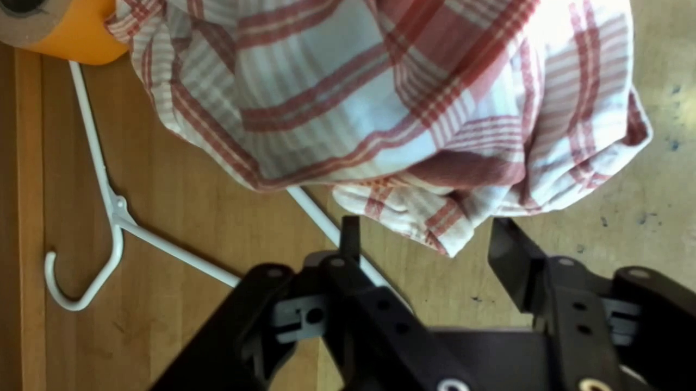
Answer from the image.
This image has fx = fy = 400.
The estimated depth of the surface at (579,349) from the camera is 7.9 centimeters.
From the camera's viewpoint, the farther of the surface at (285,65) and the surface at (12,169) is the surface at (12,169).
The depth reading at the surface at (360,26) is 12.9 centimeters.
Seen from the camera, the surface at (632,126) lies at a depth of 16.4 centimeters.
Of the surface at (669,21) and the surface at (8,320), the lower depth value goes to the surface at (669,21).
